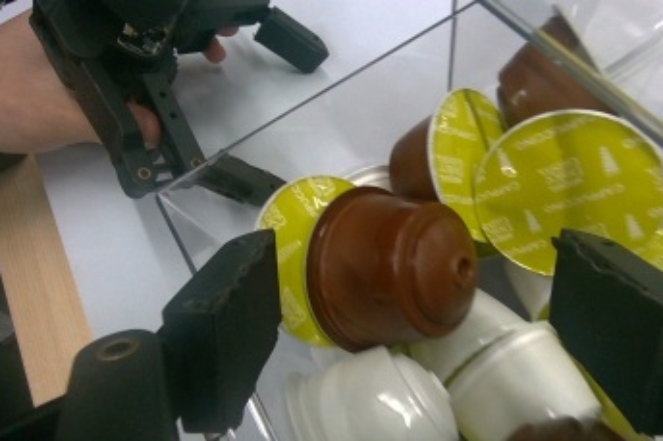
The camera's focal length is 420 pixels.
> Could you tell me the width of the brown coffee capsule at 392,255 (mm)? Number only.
46
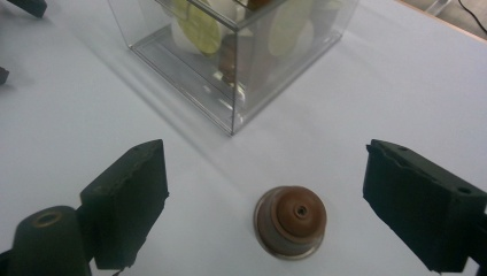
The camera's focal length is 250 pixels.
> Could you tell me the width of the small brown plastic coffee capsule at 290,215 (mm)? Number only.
50
